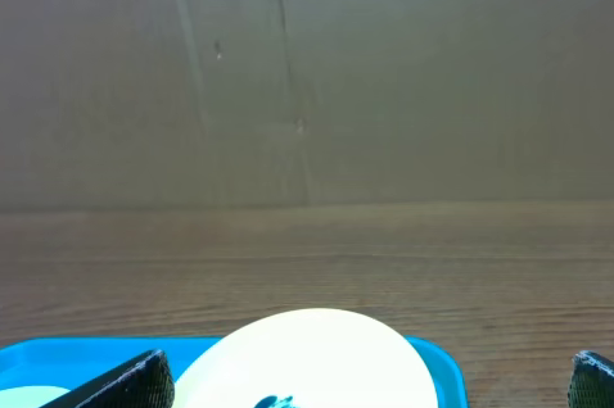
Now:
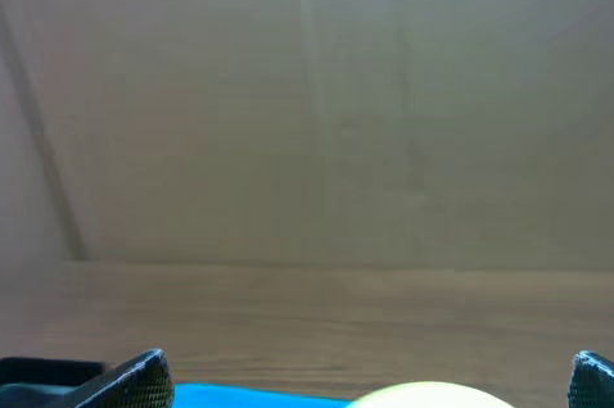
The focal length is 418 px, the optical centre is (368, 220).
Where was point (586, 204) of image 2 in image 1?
[461, 136]
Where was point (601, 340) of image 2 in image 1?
[469, 260]
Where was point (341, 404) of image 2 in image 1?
[213, 342]
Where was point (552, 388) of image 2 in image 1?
[424, 305]
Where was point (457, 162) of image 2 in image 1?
[339, 92]
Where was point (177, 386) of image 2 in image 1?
[19, 344]
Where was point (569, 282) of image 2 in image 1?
[446, 211]
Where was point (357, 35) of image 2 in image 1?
out of view
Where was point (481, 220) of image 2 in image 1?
[364, 153]
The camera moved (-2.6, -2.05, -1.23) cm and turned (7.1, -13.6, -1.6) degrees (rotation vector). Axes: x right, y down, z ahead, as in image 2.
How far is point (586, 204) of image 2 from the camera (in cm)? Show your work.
In image 1: (461, 136)
Lens distortion: small
Without the rotation = (461, 136) rotated by (-7.1, 13.6, 1.6) degrees = (572, 188)
Disparity in y = 188 - 204 = -16 px
Pixels from centre = 188 - 220 = -32 px
Depth = (focal length * move down - pixels from centre * move ahead) / disparity = (418 * (-2.05) - (-32) * (-1.23)) / (-16) = (-856.9 - 39.36) / (-16) = -896.26 / (-16) = 56.0 cm
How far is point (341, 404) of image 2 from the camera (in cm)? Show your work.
In image 1: (213, 342)
Lens distortion: small
Without the rotation = (213, 342) rotated by (-7.1, 13.6, 1.6) degrees = (311, 389)
Disparity in x = 311 - 341 = -30 px
Pixels from centre = 311 - 368 = -57 px
Depth = (focal length * move right - pixels from centre * move ahead) / disparity = (418 * (-2.6) - (-57) * (-1.23)) / (-30) = (-1086.8 - 70.11) / (-30) = -1156.91 / (-30) = 38.6 cm
